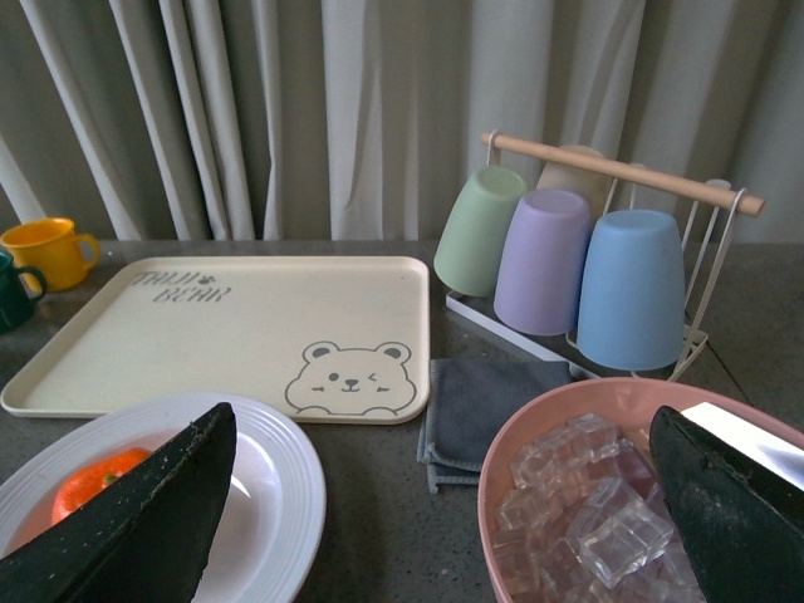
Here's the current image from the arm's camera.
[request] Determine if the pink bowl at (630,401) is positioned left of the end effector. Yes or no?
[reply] No
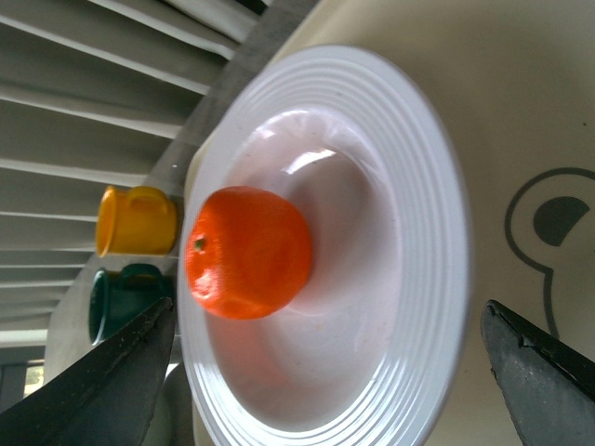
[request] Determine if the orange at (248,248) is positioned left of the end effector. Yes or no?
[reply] Yes
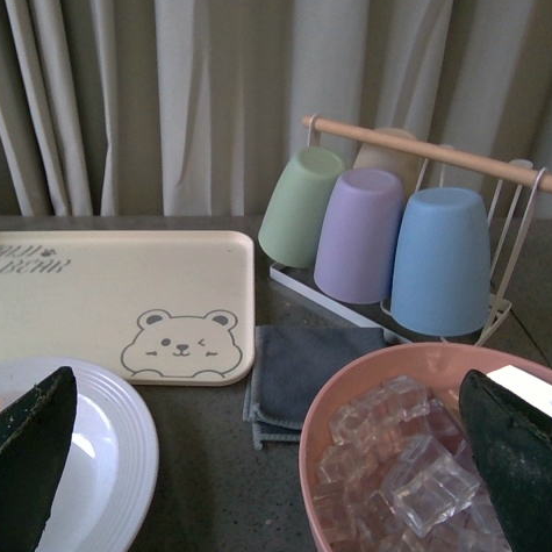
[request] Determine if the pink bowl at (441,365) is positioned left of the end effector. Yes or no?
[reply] No
